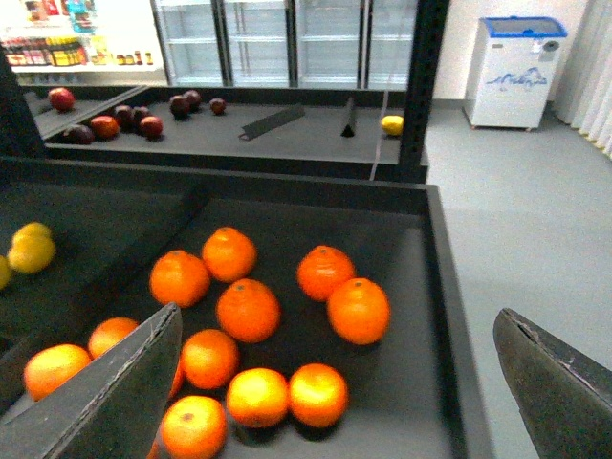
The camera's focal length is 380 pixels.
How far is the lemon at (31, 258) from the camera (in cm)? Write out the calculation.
True span ≈ 7.3 cm
Endpoints: (31, 235), (31, 273)
Apparent span = 273 - 235 = 38 px
Distance from the camera = focal length · true span / apparent span = 380 · 7.3 / 38 = 73.0 cm
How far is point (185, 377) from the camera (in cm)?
49.4
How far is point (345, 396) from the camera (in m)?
0.455
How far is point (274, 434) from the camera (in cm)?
44.4
